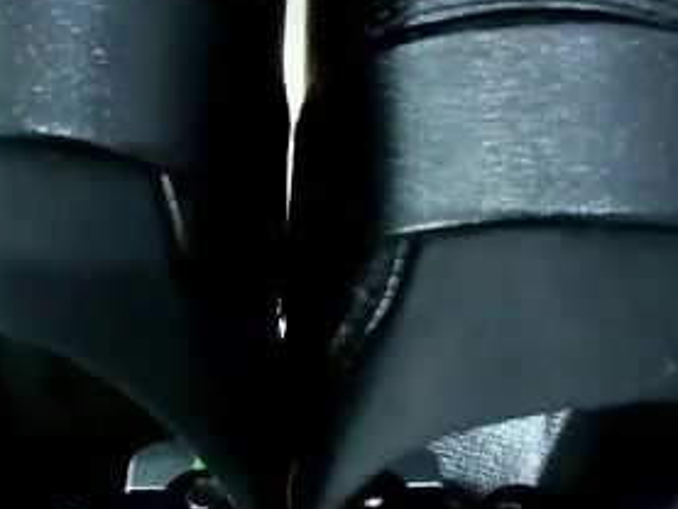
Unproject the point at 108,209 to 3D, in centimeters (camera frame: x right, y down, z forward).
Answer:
(-2.4, -0.4, 8.9)

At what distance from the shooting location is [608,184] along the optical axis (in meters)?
0.086

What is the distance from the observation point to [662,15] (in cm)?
9.0

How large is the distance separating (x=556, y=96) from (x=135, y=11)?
0.149 ft

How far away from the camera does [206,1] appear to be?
0.321ft

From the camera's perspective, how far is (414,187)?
3.63 inches

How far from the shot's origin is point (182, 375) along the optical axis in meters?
0.094

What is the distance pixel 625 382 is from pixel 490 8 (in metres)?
0.042

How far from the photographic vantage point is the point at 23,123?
85 millimetres

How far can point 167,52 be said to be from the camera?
0.093 metres

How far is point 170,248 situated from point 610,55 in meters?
0.050

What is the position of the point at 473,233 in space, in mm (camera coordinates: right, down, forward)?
(14, -2, 90)

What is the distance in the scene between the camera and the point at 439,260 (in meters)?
0.091

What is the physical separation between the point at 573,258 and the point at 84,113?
0.170 feet

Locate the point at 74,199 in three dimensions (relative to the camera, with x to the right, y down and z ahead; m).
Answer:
(-0.027, -0.005, 0.088)

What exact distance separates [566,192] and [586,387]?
0.020 metres

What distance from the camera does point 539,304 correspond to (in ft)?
0.286
